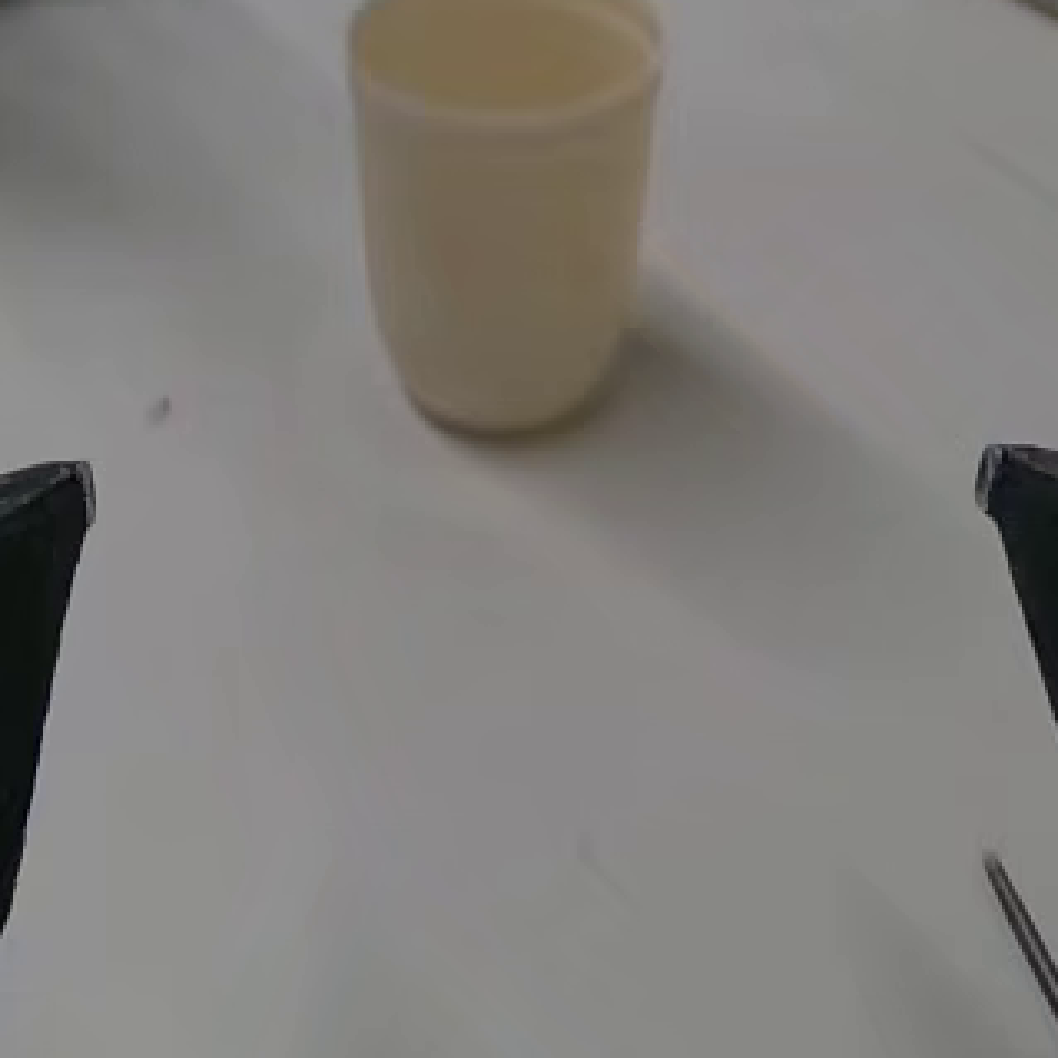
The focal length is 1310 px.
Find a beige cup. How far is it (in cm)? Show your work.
Pixel: (502, 67)
Opposite edges: (363, 194), (641, 194)
Size in the image = 641 - 363 = 278 px
Physical size ~ 5.3 cm
Distance from the camera = focal length * physical size / size in the image = 1310 * 5.3 / 278 = 25.0 cm
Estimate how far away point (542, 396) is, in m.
0.272
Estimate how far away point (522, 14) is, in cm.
25.3
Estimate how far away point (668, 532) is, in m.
0.261
